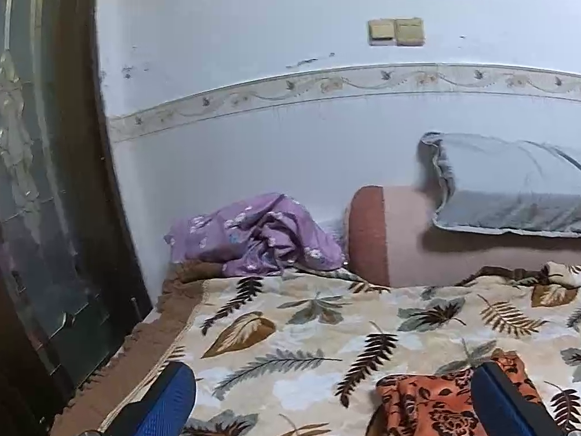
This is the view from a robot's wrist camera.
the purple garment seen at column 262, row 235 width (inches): 8
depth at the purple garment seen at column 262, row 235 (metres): 0.89
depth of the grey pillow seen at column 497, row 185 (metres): 0.78
